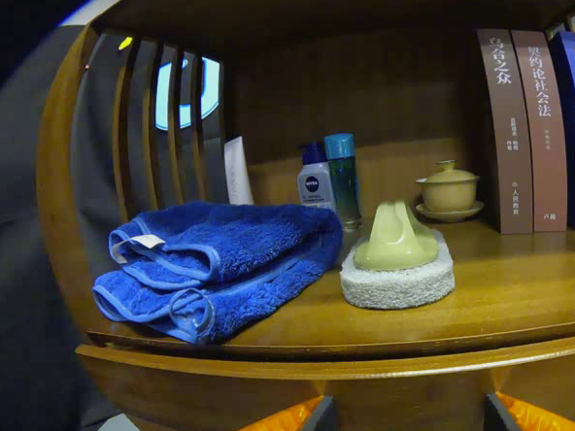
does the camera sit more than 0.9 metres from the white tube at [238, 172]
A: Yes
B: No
B: No
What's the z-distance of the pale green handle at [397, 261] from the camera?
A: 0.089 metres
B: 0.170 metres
B: 0.170 metres
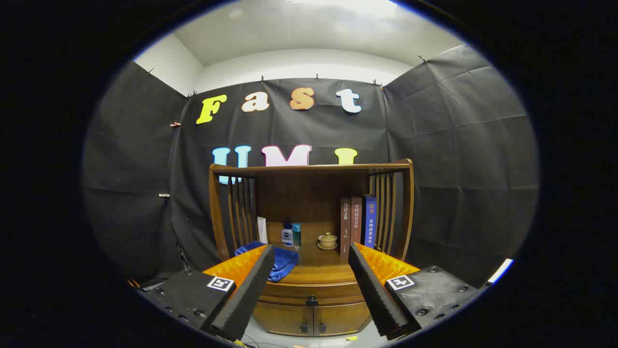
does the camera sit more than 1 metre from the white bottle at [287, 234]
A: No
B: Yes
A: No
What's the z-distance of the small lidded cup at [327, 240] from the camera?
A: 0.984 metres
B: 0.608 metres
B: 0.608 metres
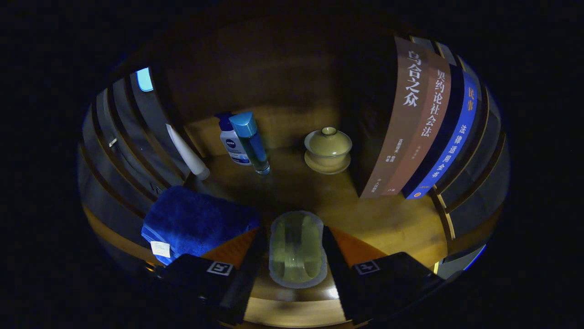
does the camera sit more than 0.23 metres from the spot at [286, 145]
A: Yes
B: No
A: Yes
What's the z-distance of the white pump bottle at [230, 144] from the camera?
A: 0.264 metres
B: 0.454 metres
A: 0.264 metres
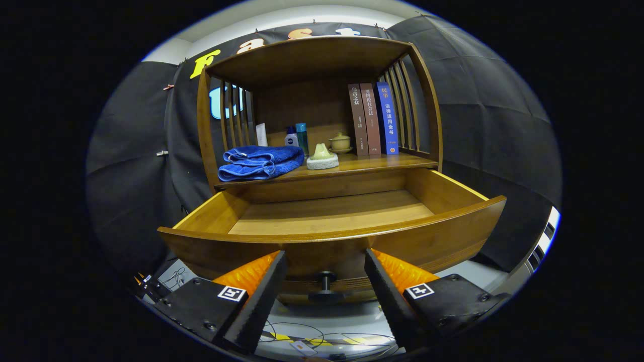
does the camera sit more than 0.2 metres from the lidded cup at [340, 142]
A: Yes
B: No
A: Yes
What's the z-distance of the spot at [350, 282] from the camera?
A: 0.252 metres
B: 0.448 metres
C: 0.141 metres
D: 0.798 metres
C: 0.141 metres
